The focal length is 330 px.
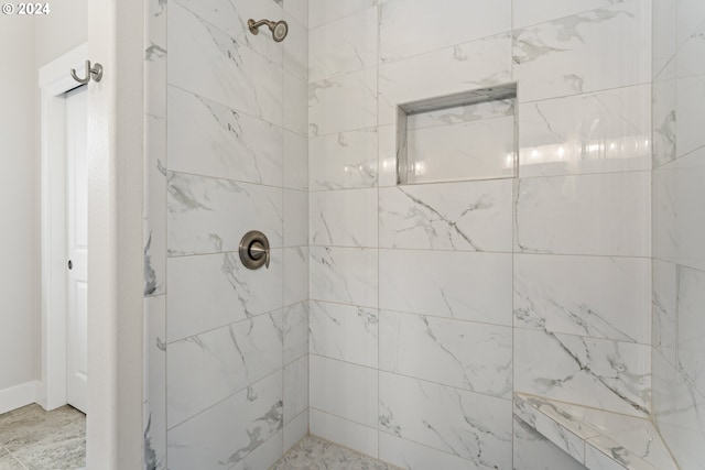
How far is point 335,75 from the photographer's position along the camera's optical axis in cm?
165

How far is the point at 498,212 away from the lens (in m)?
1.29

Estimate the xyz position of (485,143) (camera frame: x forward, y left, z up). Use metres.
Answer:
(1.41, -0.57, 0.39)

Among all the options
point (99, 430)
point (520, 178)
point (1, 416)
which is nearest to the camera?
point (99, 430)

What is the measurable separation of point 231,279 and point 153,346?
0.35 meters

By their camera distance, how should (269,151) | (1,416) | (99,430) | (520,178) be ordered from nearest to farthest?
(99,430)
(520,178)
(269,151)
(1,416)

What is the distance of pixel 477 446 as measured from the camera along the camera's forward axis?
4.36 feet

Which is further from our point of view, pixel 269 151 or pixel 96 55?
pixel 269 151

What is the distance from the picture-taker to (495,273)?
130 centimetres

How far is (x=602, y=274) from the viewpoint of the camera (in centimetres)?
114

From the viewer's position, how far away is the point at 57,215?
2092mm

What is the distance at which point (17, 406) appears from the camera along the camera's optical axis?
2.07 metres

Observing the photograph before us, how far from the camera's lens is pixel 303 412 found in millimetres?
1712

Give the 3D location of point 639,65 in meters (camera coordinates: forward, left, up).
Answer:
(1.09, -0.95, 0.56)

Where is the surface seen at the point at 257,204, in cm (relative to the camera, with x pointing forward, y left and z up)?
(142, 41, 13)

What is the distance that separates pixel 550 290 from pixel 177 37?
62.2 inches

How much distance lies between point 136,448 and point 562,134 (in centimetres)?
174

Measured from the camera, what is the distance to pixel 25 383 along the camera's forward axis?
212 centimetres

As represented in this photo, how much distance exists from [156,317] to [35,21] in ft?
7.93

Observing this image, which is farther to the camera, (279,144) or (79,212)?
(79,212)

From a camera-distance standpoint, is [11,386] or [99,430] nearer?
[99,430]

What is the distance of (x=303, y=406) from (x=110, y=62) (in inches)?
65.0

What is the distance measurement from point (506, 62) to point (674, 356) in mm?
1116
